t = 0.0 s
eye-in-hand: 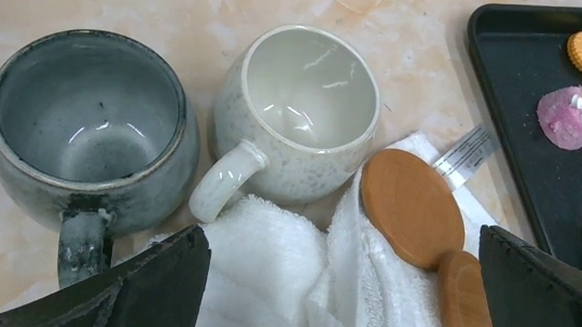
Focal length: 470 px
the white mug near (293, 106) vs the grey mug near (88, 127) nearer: The grey mug
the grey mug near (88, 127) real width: 0.090 m
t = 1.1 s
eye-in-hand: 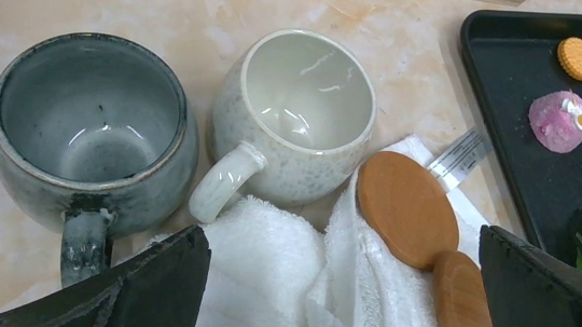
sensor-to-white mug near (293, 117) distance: 0.328 m
